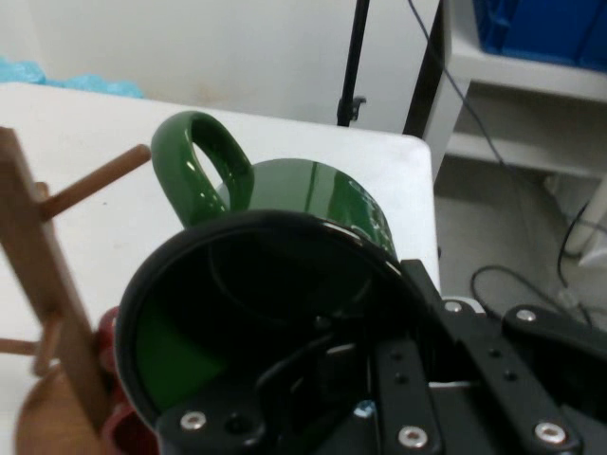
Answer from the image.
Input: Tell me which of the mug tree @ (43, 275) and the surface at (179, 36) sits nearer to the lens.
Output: the mug tree @ (43, 275)
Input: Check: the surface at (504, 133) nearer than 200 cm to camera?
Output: yes
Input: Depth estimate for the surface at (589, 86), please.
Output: approximately 108.4 cm
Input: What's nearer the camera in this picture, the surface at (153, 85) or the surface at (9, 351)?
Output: the surface at (9, 351)
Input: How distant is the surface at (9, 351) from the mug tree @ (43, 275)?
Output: approximately 8.7 cm
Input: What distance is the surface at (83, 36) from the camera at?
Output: approximately 109.9 cm
